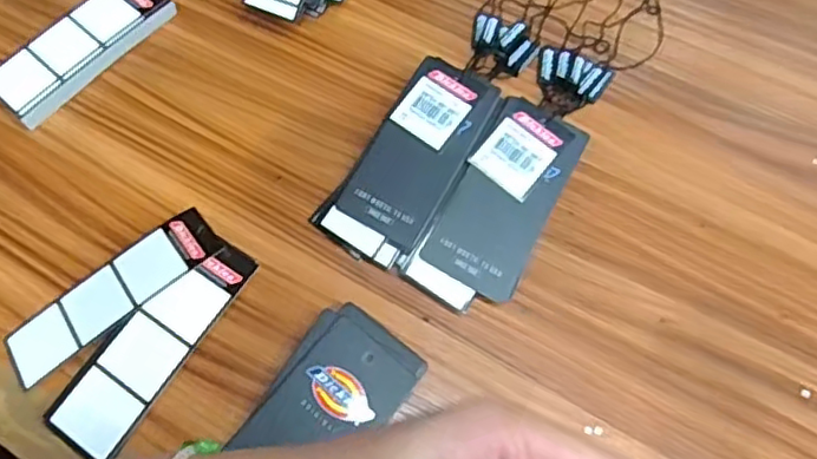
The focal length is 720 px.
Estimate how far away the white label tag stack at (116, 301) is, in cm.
37.5
